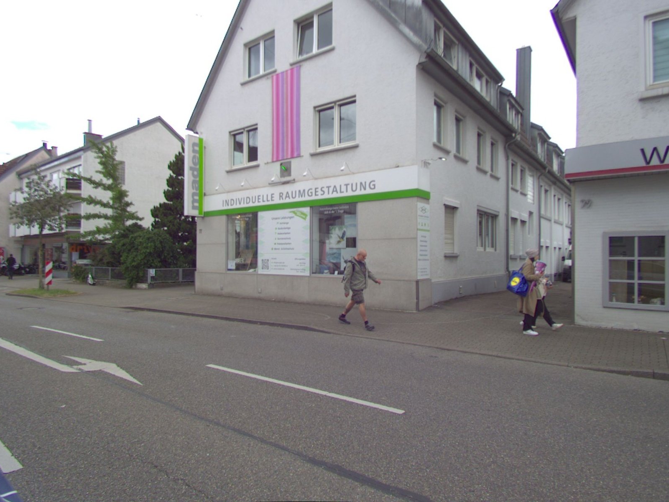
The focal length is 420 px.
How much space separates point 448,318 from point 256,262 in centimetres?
865

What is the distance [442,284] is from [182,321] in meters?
7.32

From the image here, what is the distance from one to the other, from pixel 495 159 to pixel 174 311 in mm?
13769

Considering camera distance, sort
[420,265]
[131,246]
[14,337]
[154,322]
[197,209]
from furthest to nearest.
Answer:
[131,246] → [197,209] → [420,265] → [154,322] → [14,337]

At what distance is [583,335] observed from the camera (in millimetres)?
8171

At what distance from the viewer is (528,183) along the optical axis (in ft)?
71.5

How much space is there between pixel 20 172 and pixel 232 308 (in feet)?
123

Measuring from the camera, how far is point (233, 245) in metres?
16.0

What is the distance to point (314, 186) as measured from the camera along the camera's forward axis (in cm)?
1313

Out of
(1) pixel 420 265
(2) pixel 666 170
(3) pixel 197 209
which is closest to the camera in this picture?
(2) pixel 666 170

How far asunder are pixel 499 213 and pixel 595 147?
942cm

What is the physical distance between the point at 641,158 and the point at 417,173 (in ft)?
15.3

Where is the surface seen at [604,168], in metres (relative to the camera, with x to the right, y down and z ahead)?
(5.15, -1.53, 8.39)

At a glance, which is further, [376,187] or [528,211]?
[528,211]

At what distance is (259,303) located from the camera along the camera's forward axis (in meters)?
13.6

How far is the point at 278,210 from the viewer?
1409 centimetres

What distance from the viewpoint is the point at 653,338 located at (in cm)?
779

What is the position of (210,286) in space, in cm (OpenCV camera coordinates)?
(-489, 135, 1610)

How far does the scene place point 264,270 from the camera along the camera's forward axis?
47.3ft

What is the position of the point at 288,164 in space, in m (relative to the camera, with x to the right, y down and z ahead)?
(-1.56, -2.83, 13.90)

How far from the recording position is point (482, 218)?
16.6 metres

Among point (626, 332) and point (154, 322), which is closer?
point (626, 332)
